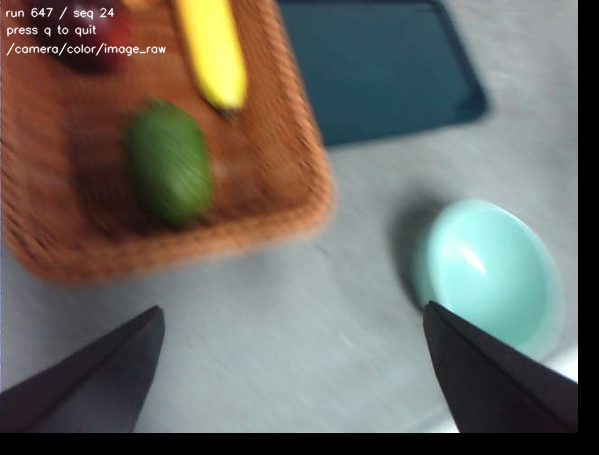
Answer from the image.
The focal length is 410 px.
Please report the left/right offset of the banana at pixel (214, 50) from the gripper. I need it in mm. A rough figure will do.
Something like 62 millimeters to the left.
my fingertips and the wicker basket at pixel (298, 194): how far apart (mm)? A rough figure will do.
It's 182 millimeters.
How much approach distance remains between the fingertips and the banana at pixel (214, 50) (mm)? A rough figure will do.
Around 230 millimeters forward.
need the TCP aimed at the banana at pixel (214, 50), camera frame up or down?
It has to go up to point at the banana at pixel (214, 50).
